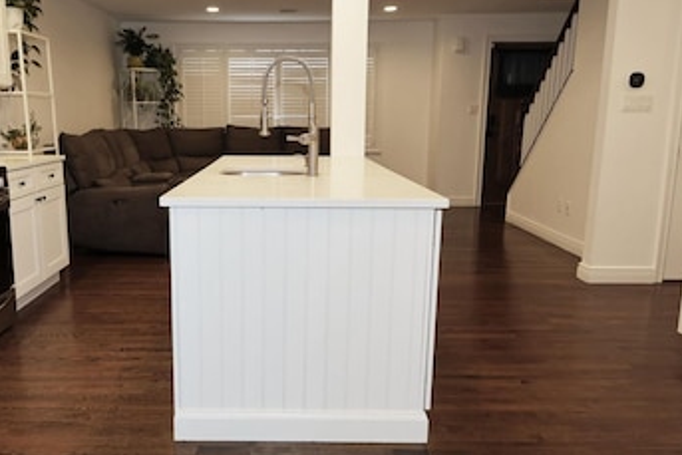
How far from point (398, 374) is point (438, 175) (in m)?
5.61

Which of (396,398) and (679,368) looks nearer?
(396,398)

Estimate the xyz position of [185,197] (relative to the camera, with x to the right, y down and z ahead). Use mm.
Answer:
(-520, -99, 1891)

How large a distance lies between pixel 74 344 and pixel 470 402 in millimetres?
1953

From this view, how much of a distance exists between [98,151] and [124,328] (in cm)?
249

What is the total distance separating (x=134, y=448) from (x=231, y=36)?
21.2ft

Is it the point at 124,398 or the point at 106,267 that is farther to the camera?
the point at 106,267

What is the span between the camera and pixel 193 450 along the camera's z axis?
6.67 ft

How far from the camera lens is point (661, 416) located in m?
2.48

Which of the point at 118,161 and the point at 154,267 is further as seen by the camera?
the point at 118,161

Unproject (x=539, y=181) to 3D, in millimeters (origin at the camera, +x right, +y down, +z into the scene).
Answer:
(1904, -446, 5935)

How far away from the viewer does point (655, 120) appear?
4.17 m

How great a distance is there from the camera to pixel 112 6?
626cm

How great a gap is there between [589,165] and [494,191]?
9.32 ft

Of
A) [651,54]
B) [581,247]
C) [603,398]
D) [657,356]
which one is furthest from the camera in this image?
[581,247]

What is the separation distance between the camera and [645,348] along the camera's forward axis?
10.5 ft

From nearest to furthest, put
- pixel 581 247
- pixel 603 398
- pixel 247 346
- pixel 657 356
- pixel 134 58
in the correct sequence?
pixel 247 346 → pixel 603 398 → pixel 657 356 → pixel 581 247 → pixel 134 58

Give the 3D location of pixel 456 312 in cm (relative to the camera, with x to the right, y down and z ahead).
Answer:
(68, 52, 363)

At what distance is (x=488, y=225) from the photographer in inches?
255

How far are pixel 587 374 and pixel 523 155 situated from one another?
4316mm

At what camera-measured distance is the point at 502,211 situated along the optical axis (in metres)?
7.43

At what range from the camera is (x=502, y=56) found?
7407mm

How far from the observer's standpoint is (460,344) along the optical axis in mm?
3123
